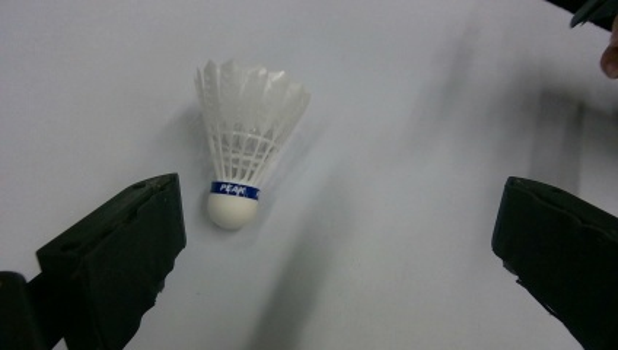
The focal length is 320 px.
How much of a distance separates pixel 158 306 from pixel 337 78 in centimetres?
18.4

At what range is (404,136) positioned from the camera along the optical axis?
0.222 m

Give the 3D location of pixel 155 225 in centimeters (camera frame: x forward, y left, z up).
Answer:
(7.4, 3.6, -1.2)

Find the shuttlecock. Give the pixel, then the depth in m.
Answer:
(242, 146), 0.157 m

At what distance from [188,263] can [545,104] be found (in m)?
0.293

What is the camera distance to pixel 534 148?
0.779ft

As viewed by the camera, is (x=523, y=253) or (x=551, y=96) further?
(x=551, y=96)

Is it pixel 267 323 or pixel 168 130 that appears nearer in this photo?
pixel 267 323

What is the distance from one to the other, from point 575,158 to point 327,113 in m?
0.194

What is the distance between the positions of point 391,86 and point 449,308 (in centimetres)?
15.6

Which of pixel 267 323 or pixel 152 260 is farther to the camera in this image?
pixel 267 323

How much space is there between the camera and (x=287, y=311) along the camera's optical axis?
16.3 centimetres

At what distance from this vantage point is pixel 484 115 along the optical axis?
242 millimetres

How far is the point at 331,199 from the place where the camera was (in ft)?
0.634

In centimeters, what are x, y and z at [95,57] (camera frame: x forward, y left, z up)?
(20.4, 13.9, 7.6)

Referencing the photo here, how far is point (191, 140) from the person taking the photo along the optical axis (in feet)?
0.630

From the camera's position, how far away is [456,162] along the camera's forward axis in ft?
0.724

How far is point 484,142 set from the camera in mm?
232
